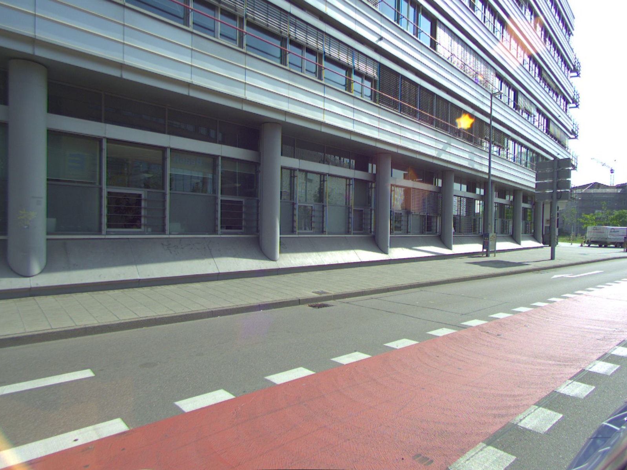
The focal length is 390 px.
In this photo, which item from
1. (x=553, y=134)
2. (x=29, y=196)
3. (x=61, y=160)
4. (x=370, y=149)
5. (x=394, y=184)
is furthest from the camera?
(x=553, y=134)

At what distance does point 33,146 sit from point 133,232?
2779 mm

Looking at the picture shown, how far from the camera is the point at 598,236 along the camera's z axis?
41.5m

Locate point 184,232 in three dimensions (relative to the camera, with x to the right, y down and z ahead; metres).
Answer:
(-3.44, -0.07, 10.31)

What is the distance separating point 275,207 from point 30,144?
6.03 meters

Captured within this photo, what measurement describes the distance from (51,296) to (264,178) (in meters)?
6.05

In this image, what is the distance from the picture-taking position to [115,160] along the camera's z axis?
11972mm

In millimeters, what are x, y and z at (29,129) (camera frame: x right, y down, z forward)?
(-5330, -1913, 7147)

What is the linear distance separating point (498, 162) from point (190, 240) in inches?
775

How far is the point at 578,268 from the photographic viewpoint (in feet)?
56.9

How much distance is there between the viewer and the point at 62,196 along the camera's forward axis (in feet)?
27.3

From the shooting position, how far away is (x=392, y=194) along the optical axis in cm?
1738

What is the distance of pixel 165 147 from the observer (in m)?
9.82

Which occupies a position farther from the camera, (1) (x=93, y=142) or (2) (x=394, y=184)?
(2) (x=394, y=184)

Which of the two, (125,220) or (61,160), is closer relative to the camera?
(61,160)

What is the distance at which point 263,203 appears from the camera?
448 inches

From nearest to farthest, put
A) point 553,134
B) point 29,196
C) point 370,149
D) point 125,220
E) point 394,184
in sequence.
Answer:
1. point 29,196
2. point 125,220
3. point 370,149
4. point 394,184
5. point 553,134

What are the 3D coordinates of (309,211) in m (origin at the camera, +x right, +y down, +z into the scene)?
(-0.14, -0.80, 13.90)

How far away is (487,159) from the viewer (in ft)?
72.0

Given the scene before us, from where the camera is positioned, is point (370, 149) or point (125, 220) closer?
point (125, 220)

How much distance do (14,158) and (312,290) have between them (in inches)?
253

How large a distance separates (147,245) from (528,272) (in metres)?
13.8

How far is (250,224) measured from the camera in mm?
11827
